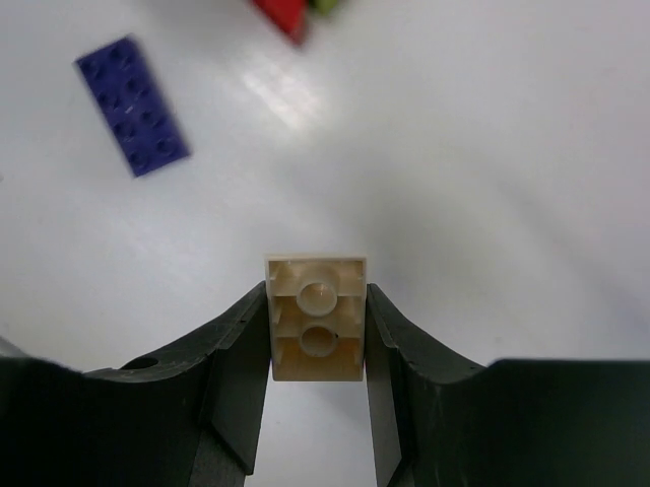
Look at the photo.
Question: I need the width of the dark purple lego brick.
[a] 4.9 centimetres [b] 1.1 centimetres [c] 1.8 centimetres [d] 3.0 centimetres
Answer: d

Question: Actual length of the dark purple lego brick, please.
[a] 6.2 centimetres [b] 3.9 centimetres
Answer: a

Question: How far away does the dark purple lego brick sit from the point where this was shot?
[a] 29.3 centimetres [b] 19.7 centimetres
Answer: b

